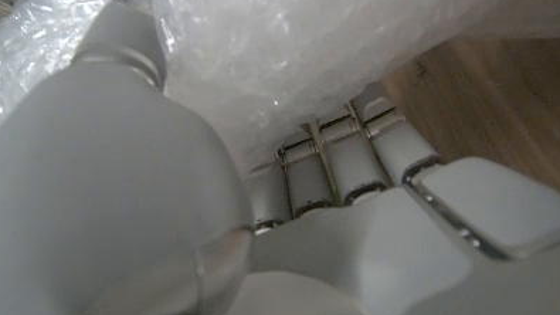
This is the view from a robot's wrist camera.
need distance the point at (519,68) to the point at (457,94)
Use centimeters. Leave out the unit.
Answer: 5.1
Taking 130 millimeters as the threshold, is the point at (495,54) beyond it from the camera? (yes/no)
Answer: yes
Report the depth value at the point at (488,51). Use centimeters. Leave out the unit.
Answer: 26.1
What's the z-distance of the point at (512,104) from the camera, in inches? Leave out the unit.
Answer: 8.6
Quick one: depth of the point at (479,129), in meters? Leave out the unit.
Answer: 0.235
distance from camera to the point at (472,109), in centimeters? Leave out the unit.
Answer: 24.9
